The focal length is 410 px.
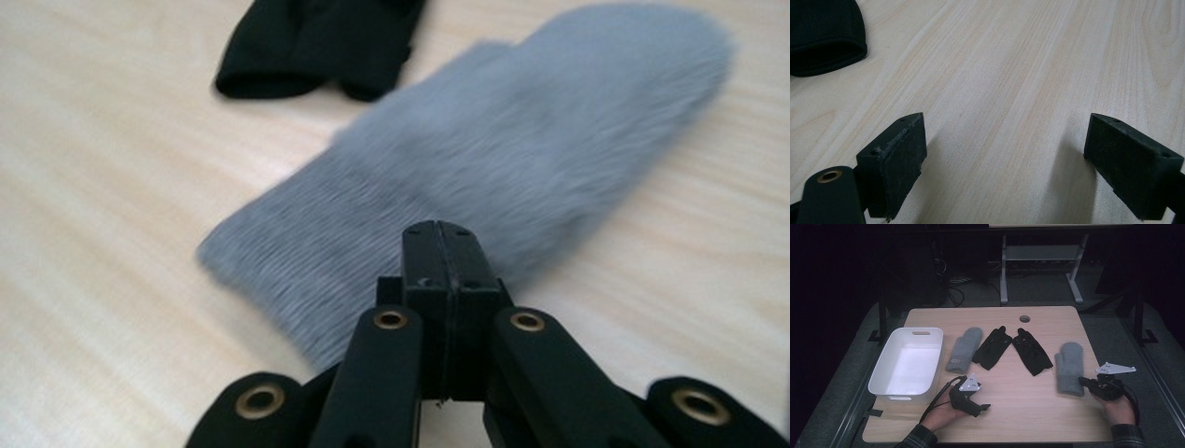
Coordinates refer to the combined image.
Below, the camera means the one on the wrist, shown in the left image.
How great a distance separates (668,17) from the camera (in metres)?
0.186

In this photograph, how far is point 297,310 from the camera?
0.403 feet

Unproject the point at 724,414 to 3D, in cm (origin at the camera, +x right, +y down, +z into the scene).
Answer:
(4.5, 2.6, 5.5)

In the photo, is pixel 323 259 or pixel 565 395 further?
pixel 323 259

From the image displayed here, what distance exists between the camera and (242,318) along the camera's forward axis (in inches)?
5.65

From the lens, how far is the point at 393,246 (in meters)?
0.141

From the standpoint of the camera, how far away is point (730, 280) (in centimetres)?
14.5

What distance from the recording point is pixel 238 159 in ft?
0.592

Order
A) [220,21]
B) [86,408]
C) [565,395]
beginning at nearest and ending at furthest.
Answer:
[565,395]
[86,408]
[220,21]

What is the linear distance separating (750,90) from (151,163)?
0.914 feet

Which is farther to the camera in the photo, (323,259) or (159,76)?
(159,76)

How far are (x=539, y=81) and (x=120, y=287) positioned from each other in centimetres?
19.0

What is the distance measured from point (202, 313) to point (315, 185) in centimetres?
6.4

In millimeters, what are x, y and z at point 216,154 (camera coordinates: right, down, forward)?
(-80, -32, 182)

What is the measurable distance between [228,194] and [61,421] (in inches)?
3.71

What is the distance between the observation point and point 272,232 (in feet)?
0.491

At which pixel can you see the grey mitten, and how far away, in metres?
(484,158), 0.161 metres

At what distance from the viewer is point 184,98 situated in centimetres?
20.0
